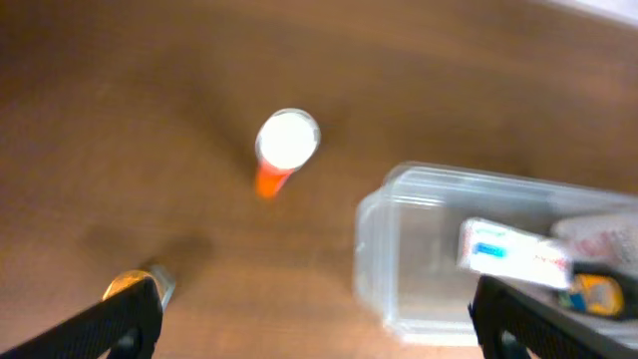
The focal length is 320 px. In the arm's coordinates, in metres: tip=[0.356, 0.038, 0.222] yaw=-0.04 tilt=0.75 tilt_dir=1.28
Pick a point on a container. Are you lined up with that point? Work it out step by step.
Container: at (413, 287)
Spot straight below the gripper: (263, 275)
Gap right in the image ≈ 0.162 m
Gap up in the image ≈ -0.012 m
Image right, in the arm's axes = (cos(yaw), sin(yaw)) = (cos(-0.04), sin(-0.04)) = (0.999, -0.040)
Image up, in the arm's axes = (-sin(yaw), cos(yaw)) = (0.040, 0.999)
Move = gap right × image right + gap up × image up = 0.162 × (0.999, -0.040) + (-0.012) × (0.040, 0.999) = (0.161, -0.018) m
New position = tip + move = (0.356, 0.038) + (0.161, -0.018) = (0.517, 0.020) m
Distance to move = √(0.161² + (-0.018)²) = 0.162 m
Lined up (within 0.02 m)? 0.162 ≥ 0.02, so no
